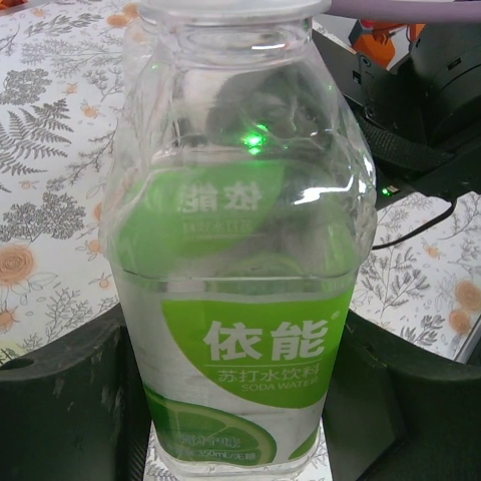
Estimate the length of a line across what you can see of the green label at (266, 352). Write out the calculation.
Real span: about 3.5 cm
Edge pixels: (186, 357), (337, 349)
Span in the image = sqrt((337 - 186)^2 + (357 - 349)^2) = 151 px
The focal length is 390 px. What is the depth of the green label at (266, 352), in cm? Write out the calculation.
Depth = focal length * real span / span in the image = 390 * 3.5 / 151 = 9.0 cm
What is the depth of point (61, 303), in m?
0.364
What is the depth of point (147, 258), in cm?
7.6
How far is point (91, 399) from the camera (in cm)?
7.5
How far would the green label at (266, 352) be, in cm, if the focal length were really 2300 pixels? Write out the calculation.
Depth = focal length * real span / span in the image = 2300 * 3.5 / 151 = 53.3 cm
